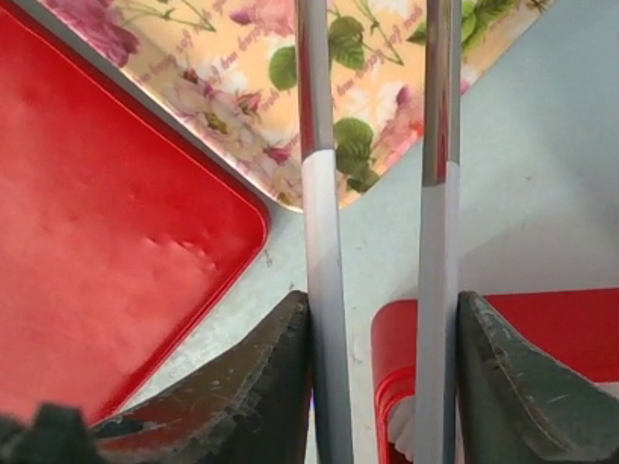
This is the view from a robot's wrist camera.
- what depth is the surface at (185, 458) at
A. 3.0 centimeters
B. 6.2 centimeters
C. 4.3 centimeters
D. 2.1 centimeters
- B
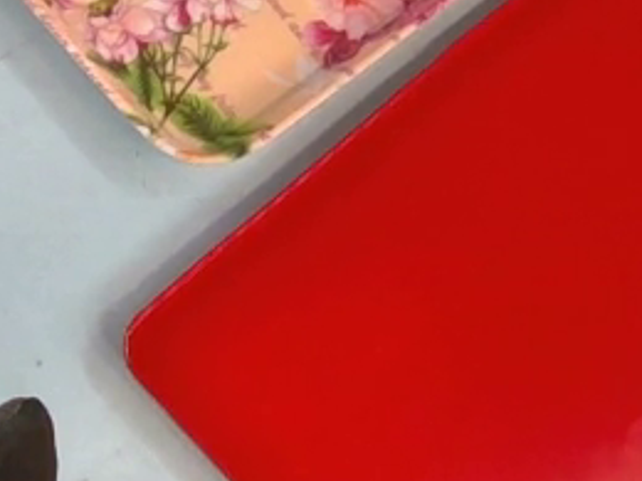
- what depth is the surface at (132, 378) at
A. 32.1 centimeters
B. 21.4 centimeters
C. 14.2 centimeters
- A
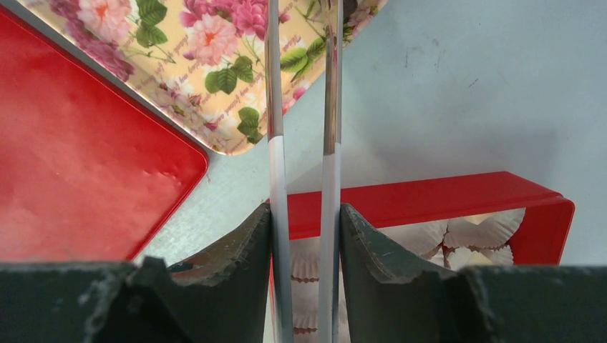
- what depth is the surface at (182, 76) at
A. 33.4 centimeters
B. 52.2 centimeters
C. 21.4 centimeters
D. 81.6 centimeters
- C
